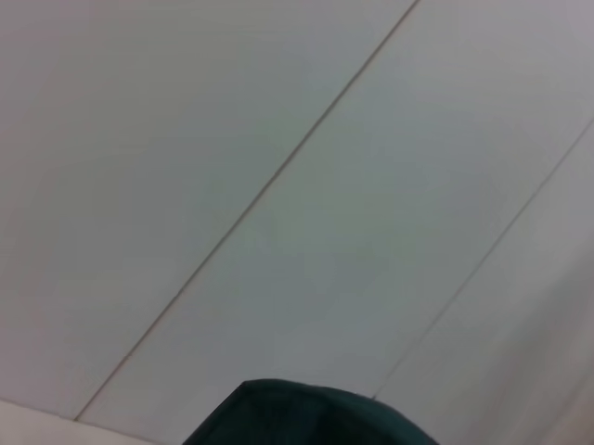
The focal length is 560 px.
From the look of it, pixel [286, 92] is 46.0 cm from the camera.
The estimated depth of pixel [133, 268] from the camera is 44.5 cm.
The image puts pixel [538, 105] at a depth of 67.7 cm.
